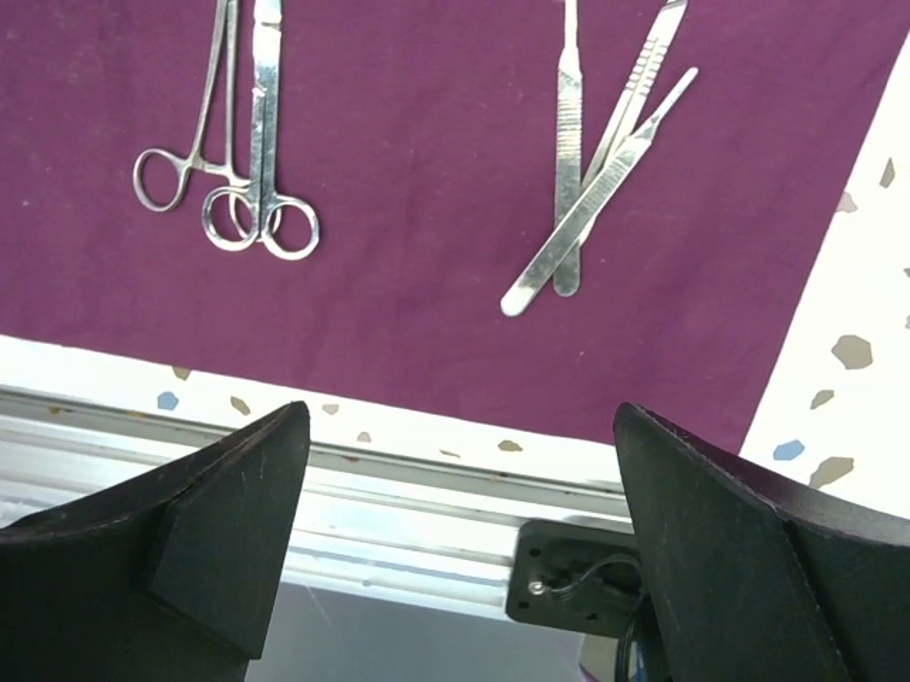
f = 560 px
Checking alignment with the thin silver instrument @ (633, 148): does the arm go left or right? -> right
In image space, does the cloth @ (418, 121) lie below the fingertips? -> no
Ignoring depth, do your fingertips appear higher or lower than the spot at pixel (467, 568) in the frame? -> higher
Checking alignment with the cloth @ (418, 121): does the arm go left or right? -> left
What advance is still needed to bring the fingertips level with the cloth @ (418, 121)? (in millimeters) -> 143
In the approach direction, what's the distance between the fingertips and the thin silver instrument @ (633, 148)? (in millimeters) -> 129
